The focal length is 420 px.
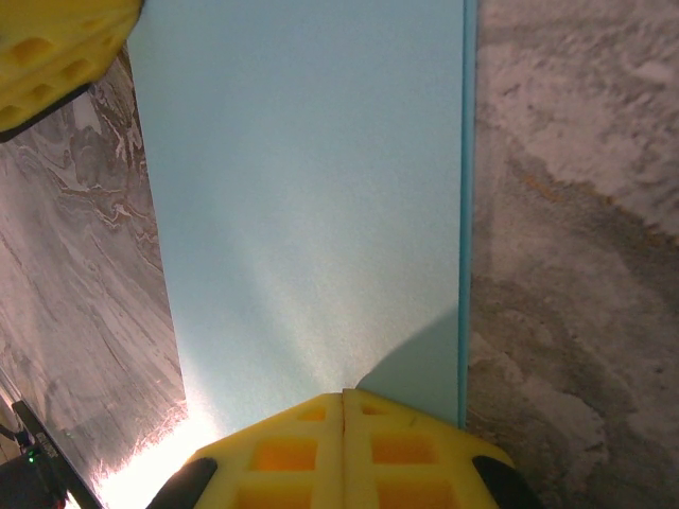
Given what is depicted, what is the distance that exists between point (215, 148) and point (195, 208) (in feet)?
0.068

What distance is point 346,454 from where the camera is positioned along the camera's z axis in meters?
0.064

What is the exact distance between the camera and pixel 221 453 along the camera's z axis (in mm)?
66

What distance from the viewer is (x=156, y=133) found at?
11.6 cm

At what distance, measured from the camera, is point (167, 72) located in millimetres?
105

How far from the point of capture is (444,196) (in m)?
0.065

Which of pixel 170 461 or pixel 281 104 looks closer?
pixel 281 104

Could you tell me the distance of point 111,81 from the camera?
12.5cm

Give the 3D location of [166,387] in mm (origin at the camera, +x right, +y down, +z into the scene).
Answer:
(-70, 53, 164)

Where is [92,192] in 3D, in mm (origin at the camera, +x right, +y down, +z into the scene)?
(-95, -24, 158)

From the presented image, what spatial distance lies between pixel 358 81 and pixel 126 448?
0.240 metres

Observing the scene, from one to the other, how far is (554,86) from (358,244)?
0.135 feet

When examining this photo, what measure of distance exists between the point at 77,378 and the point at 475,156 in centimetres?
28.5

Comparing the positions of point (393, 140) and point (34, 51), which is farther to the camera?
point (34, 51)

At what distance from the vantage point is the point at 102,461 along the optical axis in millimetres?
278

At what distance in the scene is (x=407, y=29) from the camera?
0.062m

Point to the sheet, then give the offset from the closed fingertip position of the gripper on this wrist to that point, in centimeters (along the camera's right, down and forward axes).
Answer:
[308,191], offset (-0.8, -4.8, -0.9)

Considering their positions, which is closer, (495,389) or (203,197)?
(495,389)
